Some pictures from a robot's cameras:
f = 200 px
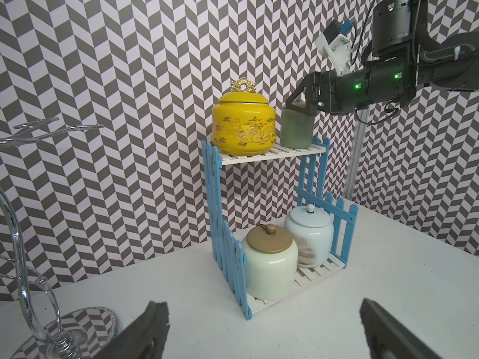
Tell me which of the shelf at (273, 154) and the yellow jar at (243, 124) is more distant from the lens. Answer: shelf
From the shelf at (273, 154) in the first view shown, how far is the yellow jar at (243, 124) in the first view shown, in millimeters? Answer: 101
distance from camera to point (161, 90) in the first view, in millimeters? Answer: 489
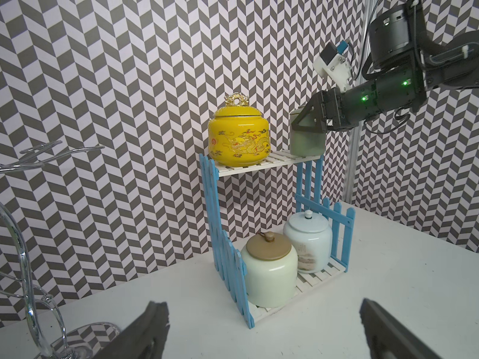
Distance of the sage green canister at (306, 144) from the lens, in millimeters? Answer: 445
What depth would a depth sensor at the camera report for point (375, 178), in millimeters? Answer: 819
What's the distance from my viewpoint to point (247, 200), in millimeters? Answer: 673
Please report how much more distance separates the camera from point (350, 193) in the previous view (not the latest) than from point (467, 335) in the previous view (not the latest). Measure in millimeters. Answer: 585
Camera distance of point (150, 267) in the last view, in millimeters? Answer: 566
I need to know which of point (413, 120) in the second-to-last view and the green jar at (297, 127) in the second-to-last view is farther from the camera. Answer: point (413, 120) in the second-to-last view
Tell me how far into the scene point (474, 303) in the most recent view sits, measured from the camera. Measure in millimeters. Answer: 379
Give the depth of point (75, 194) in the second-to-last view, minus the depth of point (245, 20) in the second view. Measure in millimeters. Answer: -89
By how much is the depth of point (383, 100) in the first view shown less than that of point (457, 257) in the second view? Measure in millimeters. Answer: 177
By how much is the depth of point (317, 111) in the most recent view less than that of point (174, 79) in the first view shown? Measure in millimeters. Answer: 112
